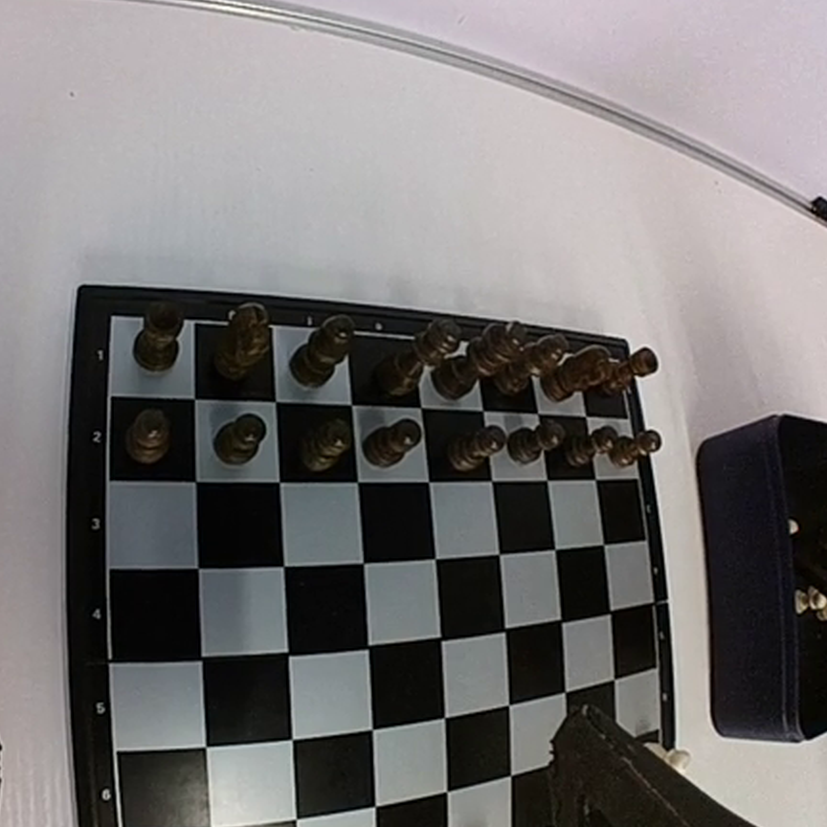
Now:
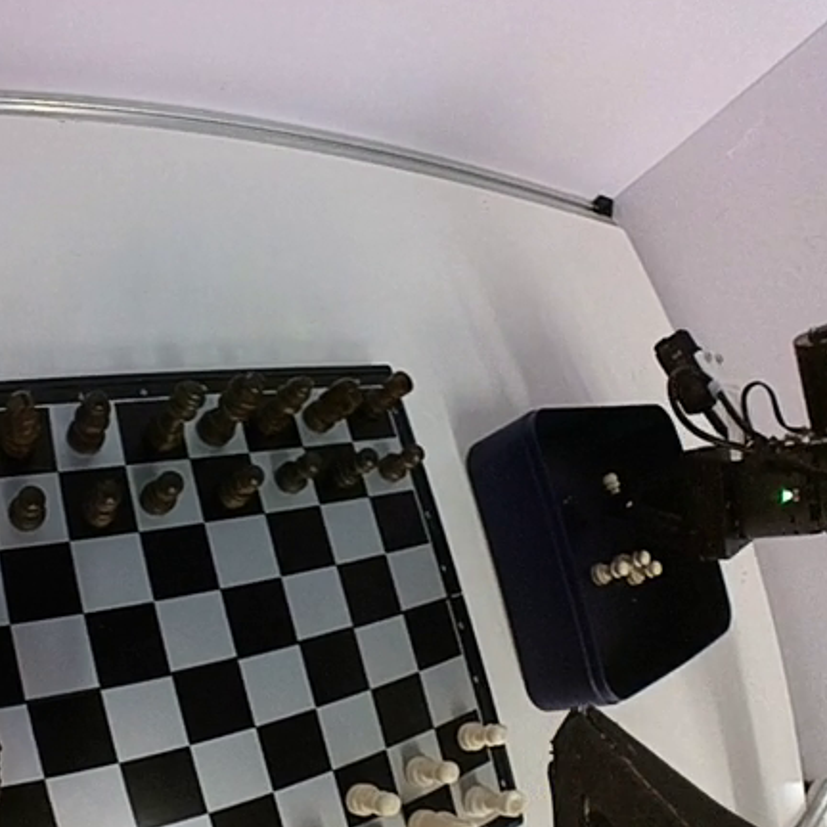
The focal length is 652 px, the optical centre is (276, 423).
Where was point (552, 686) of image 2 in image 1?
[741, 715]
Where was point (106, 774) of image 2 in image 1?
[275, 750]
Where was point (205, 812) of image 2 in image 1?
[373, 805]
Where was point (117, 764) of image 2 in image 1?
[290, 741]
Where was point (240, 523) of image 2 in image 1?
[465, 488]
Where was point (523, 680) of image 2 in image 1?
[710, 704]
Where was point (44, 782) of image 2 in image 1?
[205, 750]
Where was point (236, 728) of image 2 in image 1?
[425, 717]
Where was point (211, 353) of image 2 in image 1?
[447, 296]
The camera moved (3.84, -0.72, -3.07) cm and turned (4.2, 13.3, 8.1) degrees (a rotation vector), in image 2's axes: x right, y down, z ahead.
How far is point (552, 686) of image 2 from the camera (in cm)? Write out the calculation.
Same point in image 1: (741, 715)
Lens distortion: too large to triangulate
Depth ≈ 33.9 cm
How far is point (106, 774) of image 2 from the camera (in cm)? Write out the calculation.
Same point in image 1: (275, 750)
Lens distortion: too large to triangulate
Depth ≈ 23.3 cm
